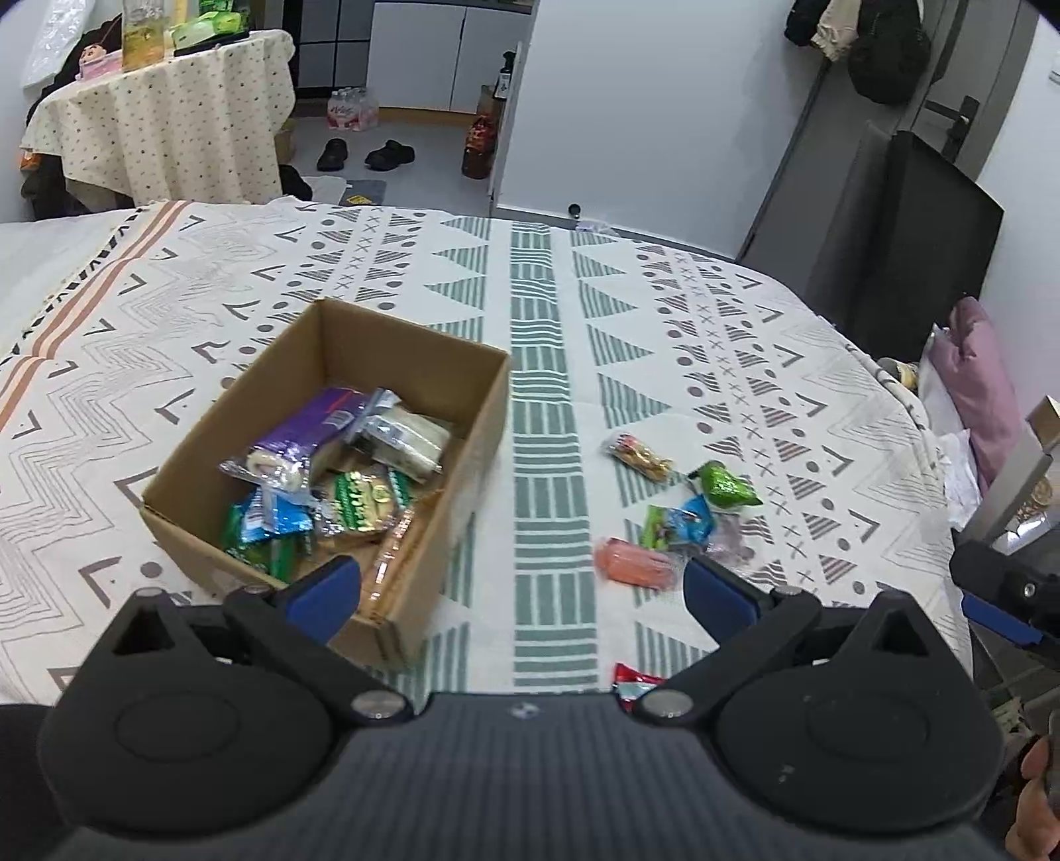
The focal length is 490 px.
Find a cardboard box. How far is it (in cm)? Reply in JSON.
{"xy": [424, 550], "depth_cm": 22.1}
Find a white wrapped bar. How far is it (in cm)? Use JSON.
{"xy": [405, 434], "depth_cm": 32.8}
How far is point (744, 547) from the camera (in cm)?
37.1
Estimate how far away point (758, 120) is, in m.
1.225
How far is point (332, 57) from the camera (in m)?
2.240
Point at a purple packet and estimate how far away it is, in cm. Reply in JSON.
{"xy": [325, 418], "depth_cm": 32.2}
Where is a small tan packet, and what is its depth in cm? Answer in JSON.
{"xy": [640, 454], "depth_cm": 40.1}
